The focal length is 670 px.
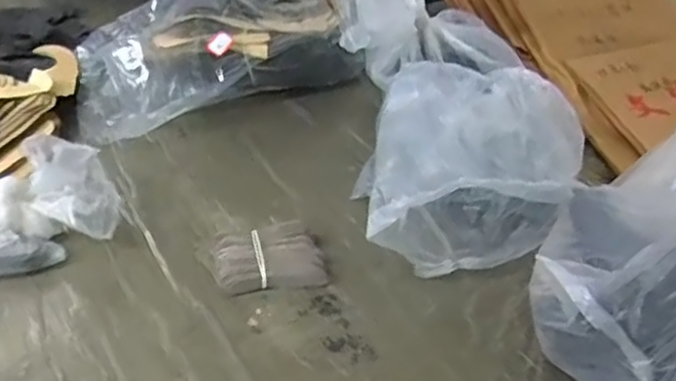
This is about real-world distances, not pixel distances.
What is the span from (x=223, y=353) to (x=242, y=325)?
29 mm

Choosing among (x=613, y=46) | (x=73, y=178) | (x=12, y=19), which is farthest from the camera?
(x=613, y=46)

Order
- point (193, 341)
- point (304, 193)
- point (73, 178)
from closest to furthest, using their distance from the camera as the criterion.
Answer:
point (193, 341), point (73, 178), point (304, 193)

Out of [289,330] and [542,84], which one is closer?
[289,330]

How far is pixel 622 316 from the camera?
43.6cm

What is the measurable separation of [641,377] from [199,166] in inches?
17.66

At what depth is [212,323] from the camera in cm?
53.5

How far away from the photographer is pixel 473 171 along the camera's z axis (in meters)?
0.568

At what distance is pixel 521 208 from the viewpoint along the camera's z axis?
24.65 inches

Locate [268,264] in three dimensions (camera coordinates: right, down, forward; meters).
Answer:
(-0.059, 0.063, 0.567)

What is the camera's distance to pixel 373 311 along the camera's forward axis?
22.12 inches

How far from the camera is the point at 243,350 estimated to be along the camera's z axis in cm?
51.9

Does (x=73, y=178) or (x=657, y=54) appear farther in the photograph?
(x=657, y=54)

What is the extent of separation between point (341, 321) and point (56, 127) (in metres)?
0.367

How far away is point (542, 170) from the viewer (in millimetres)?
614

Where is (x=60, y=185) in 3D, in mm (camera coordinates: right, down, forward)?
(-236, -4, 566)

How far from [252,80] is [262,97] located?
6.0cm

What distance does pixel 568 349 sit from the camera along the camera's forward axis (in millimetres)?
492

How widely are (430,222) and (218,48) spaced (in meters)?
0.298

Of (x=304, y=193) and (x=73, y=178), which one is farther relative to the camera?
(x=304, y=193)

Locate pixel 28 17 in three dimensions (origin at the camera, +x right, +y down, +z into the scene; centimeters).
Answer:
(-39.8, -22.3, 85.4)

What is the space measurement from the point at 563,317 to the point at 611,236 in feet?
0.398

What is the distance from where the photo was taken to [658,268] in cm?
45.1
